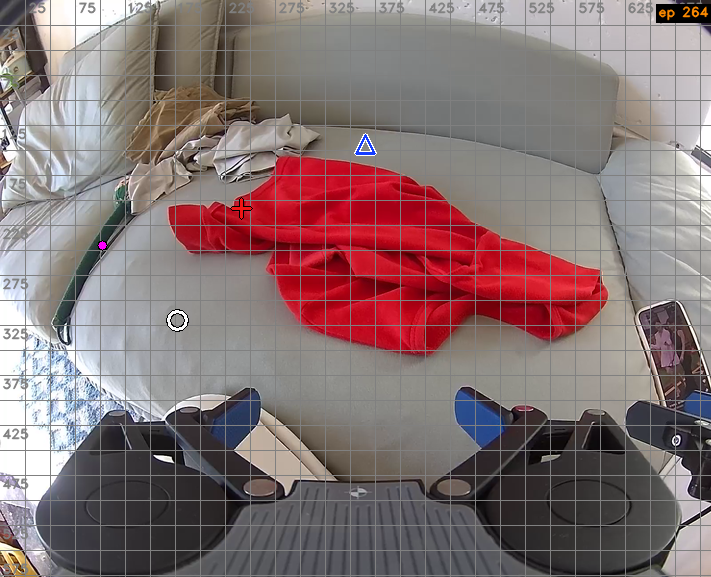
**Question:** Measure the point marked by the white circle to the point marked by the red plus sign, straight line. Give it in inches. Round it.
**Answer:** 8 inches.

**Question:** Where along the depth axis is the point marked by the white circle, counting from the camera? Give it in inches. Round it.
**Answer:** 13 inches.

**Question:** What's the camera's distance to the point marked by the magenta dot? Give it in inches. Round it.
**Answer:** 17 inches.

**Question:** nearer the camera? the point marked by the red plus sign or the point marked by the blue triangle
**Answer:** The point marked by the red plus sign.

